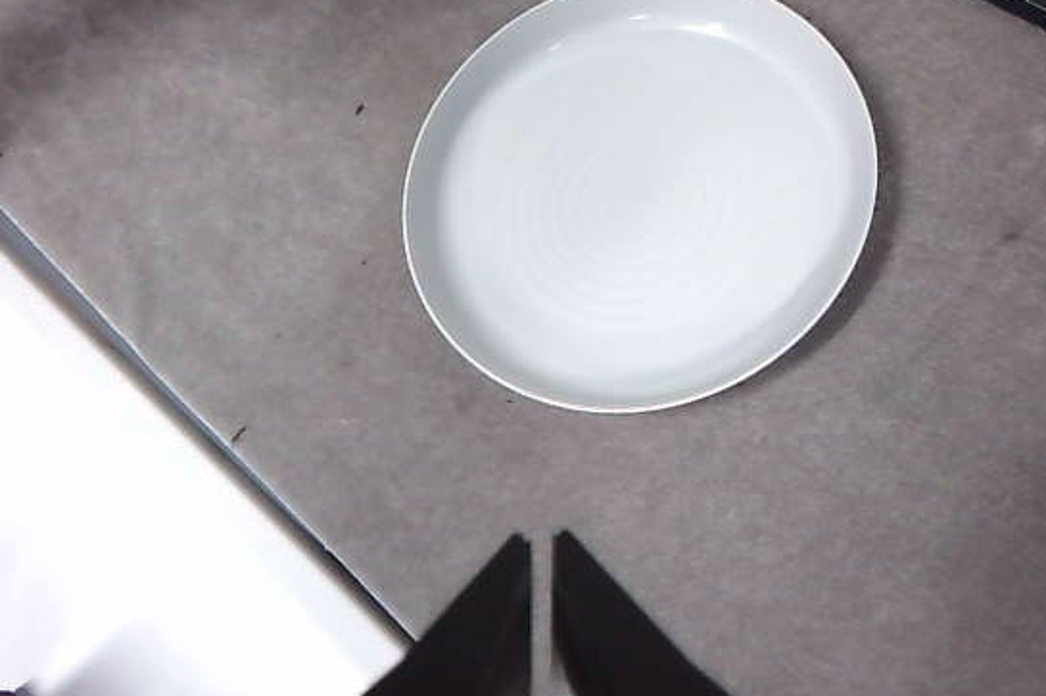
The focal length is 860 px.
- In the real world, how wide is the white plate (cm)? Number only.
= 18.6
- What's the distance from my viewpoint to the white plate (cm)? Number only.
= 35.2
